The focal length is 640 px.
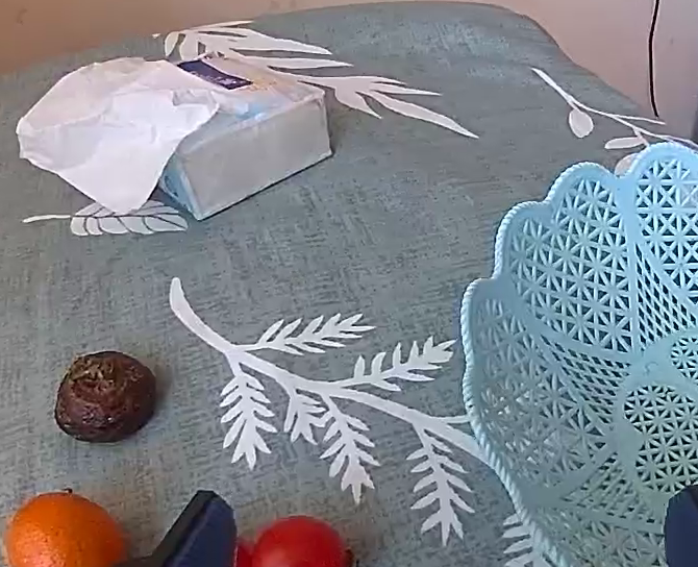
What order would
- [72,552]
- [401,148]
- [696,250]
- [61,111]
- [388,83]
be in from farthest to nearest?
[388,83], [401,148], [61,111], [696,250], [72,552]

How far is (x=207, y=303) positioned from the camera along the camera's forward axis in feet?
0.922

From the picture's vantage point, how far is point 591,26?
120.8 centimetres

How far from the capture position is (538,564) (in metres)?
0.181

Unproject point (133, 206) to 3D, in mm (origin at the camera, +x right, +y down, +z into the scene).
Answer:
(-103, -37, 293)

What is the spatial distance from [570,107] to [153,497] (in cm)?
35.0

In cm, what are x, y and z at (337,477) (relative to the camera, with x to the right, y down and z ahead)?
(-0.5, 6.6, 21.2)

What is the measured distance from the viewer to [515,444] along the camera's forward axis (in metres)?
0.182

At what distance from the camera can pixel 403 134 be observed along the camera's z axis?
0.383 meters

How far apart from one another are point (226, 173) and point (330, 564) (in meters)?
0.213

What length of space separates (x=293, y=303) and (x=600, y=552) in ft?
0.540

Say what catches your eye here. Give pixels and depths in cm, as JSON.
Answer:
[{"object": "dark brown wrinkled fruit", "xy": [105, 397], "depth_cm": 22.4}, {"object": "tissue box", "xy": [239, 142], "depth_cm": 32.2}, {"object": "light blue lattice basket", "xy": [666, 251], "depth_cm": 24.7}]

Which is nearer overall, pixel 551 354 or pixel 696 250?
pixel 551 354

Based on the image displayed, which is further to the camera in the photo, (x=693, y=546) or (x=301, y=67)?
(x=301, y=67)

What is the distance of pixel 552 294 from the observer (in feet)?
0.758

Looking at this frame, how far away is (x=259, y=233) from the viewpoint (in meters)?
0.313

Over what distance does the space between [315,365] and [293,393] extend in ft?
0.054

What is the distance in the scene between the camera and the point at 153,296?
287 millimetres
